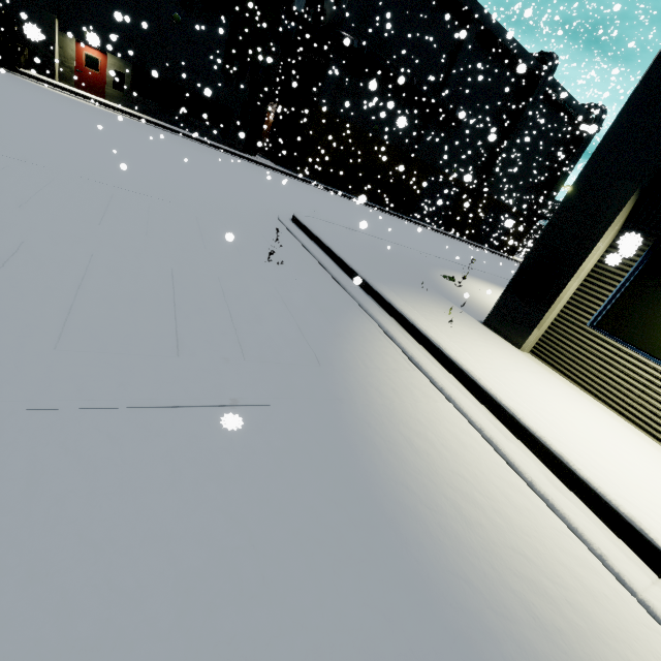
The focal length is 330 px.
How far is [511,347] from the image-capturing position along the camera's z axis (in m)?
5.88

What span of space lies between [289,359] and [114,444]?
1.72 metres

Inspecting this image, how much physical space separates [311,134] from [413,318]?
25.5 metres

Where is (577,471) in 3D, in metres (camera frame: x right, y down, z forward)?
(2.29, 1.30, 3.05)

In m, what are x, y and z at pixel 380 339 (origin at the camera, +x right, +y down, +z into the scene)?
(0.72, 0.13, 4.72)

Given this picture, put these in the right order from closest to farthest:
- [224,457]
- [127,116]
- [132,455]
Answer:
[132,455] < [224,457] < [127,116]

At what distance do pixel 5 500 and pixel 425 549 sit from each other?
2.25 metres

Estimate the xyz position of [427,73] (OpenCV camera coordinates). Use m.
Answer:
(7.86, -20.88, 26.89)

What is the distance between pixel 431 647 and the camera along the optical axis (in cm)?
164

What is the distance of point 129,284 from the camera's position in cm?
350

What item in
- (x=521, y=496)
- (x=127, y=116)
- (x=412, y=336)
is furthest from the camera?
(x=127, y=116)

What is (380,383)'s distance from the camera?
144 inches

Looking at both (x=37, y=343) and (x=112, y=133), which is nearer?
(x=37, y=343)

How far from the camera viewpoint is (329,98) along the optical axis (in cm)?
2470

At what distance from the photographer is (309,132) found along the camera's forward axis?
25406 mm

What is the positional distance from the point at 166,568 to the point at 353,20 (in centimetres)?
3091

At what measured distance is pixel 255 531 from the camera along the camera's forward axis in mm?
1821

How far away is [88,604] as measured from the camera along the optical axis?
134 centimetres

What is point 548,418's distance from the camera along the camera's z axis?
12.6ft

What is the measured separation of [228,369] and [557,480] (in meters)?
3.26

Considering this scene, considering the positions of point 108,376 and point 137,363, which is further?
point 137,363

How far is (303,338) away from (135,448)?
2.20m

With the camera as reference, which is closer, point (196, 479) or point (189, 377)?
point (196, 479)
